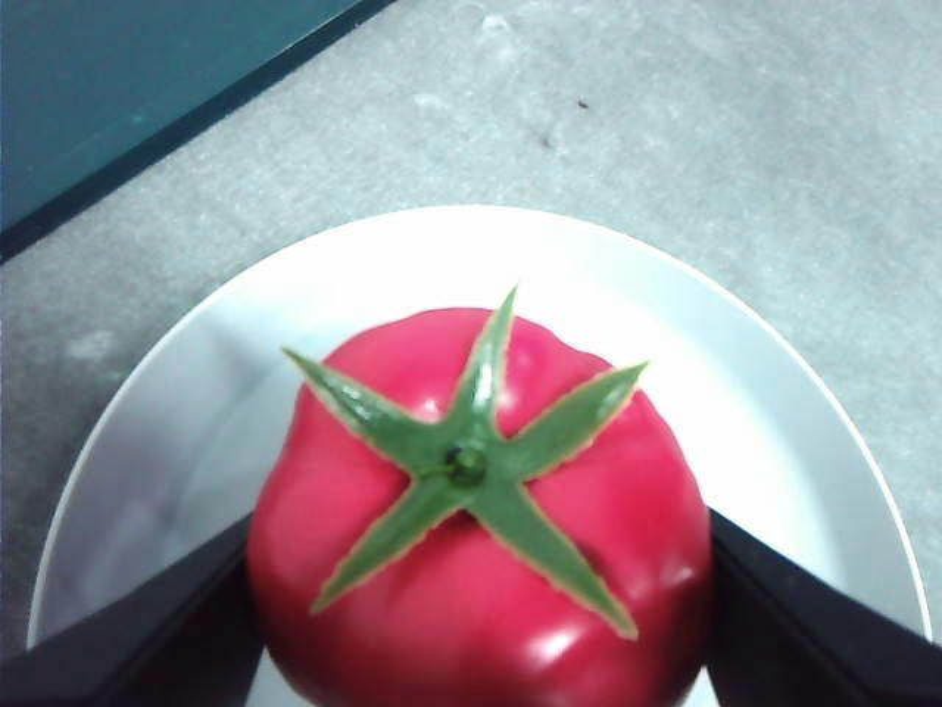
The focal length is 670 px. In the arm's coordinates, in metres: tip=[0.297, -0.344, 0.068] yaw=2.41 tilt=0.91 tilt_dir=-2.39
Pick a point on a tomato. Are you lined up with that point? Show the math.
Tomato: pixel (479, 566)
Going straight down, the gripper lands at: (487, 514)
Gap right in the picture ≈ -0.004 m
Gap up in the picture ≈ -0.016 m
Picture right, in the arm's axes = (cos(yaw), sin(yaw)) = (cos(2.41), sin(2.41)) = (-0.744, 0.668)
Picture up, in the arm's axes = (-sin(yaw), cos(yaw)) = (-0.668, -0.744)
Move = gap right × picture right + gap up × picture up = -0.004 × (-0.744, 0.668) + (-0.016) × (-0.668, -0.744) = (0.014, 0.009) m
Goal = tip + move = (0.297, -0.344) + (0.014, 0.009) = (0.311, -0.335) m
Distance to move = √(0.014² + 0.009²) = 0.017 m
Lined up (within 0.02 m)? 0.017 < 0.02, so yes
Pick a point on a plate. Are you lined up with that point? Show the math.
Plate: pixel (766, 399)
Going straight down, the gripper lands at: (487, 514)
Gap right in the picture ≈ 0.080 m
Gap up in the picture ≈ 0.045 m
Picture right, in the arm's axes = (cos(yaw), sin(yaw)) = (cos(2.41), sin(2.41)) = (-0.744, 0.668)
Picture up, in the arm's axes = (-sin(yaw), cos(yaw)) = (-0.668, -0.744)
Move = gap right × picture right + gap up × picture up = 0.080 × (-0.744, 0.668) + 0.045 × (-0.668, -0.744) = (-0.090, 0.020) m
Goal = tip + move = (0.297, -0.344) + (-0.090, 0.020) = (0.207, -0.324) m
Distance to move = √((-0.090)² + 0.020²) = 0.092 m
Lined up (within 0.02 m)? 0.092 ≥ 0.02, so no
